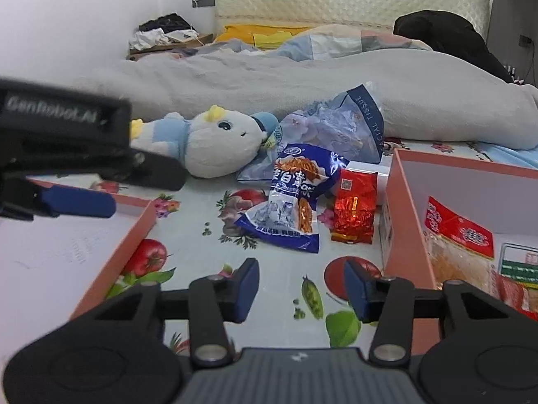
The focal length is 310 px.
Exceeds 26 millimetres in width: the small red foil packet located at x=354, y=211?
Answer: Yes.
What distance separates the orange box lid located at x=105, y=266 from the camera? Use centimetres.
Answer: 27.4
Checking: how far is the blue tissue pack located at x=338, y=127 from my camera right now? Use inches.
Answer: 18.6
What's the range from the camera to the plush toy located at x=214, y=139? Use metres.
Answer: 0.428
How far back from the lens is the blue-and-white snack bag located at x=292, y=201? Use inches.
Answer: 15.8
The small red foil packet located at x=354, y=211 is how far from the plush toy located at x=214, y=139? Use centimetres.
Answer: 22.3
